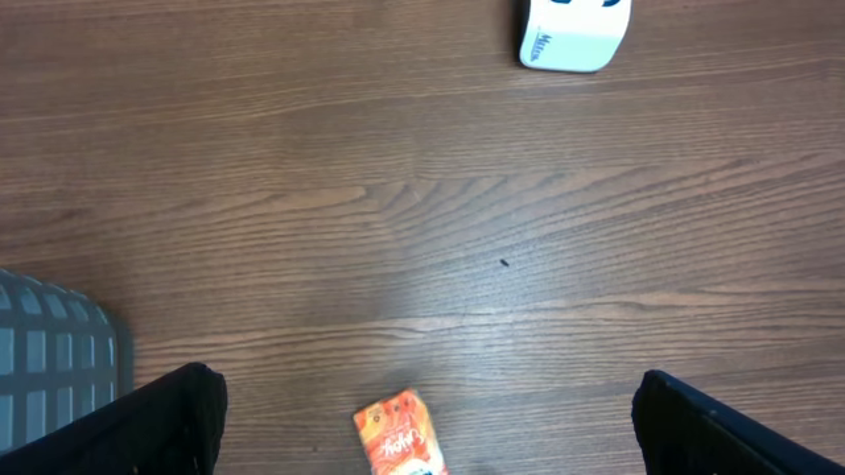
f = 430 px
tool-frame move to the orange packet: left 17 mm, down 201 mm, forward 152 mm
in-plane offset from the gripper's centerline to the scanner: right 134 mm, up 71 mm
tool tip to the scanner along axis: 355 mm
